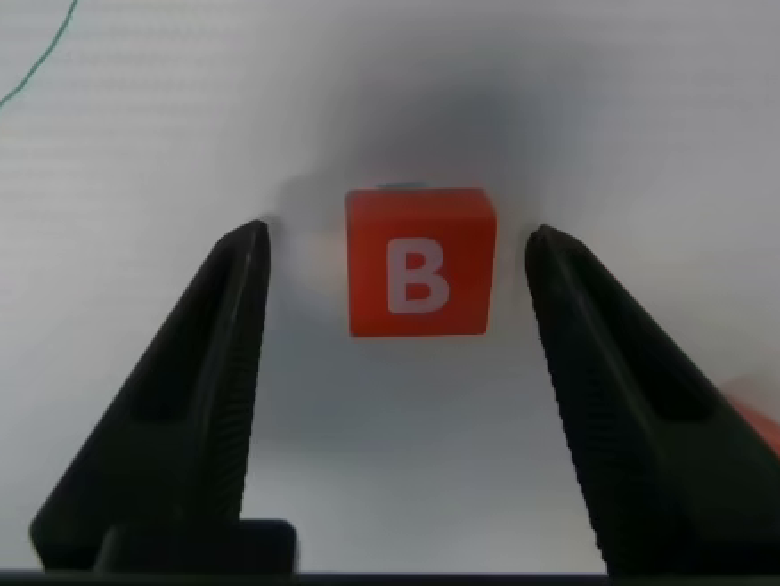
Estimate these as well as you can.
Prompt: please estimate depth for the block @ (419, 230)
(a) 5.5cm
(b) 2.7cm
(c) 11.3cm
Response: c

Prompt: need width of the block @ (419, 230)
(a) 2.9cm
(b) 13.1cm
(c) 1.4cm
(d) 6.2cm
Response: a

